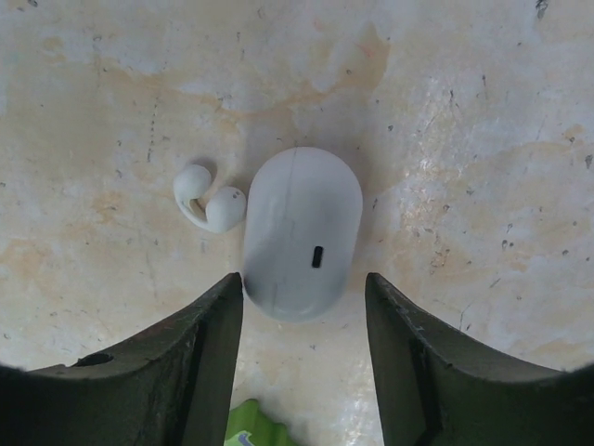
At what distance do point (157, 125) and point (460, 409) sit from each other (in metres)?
0.134

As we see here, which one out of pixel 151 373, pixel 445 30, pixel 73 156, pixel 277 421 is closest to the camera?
pixel 151 373

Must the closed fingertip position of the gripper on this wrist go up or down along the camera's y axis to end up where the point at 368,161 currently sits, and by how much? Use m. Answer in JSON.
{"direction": "up", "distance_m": 0.044}

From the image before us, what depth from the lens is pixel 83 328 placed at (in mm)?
186

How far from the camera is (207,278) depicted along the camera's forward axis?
0.562 ft

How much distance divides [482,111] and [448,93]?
1.4 cm

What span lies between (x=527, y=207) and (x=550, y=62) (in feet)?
0.170

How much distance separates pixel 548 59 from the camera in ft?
0.425

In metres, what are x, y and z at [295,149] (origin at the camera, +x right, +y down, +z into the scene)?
(0.000, -0.025, 0.137)

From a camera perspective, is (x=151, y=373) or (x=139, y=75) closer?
(x=151, y=373)

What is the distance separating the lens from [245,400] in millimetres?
196

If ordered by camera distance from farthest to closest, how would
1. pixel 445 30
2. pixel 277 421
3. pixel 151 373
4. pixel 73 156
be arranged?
pixel 277 421 → pixel 73 156 → pixel 445 30 → pixel 151 373

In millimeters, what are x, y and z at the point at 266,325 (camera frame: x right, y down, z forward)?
(-13, 45, 178)

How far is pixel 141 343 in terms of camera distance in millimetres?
85

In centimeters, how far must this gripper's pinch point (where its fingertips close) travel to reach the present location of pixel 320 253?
2.1

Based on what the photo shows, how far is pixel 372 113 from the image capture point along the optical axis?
5.55 inches

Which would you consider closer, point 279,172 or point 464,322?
point 279,172

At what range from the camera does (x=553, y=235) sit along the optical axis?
152 mm

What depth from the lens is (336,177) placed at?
130 mm

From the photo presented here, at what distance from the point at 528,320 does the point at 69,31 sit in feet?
0.685

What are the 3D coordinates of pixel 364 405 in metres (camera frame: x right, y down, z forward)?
(0.033, 0.088, 0.192)

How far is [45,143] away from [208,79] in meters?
0.068

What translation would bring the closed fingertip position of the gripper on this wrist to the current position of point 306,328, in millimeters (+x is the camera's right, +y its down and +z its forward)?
(2, 25, 29)

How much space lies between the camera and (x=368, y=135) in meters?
0.144

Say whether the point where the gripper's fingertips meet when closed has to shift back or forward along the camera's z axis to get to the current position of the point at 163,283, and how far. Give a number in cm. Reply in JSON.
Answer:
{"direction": "forward", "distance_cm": 2.5}

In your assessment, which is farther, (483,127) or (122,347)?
(483,127)
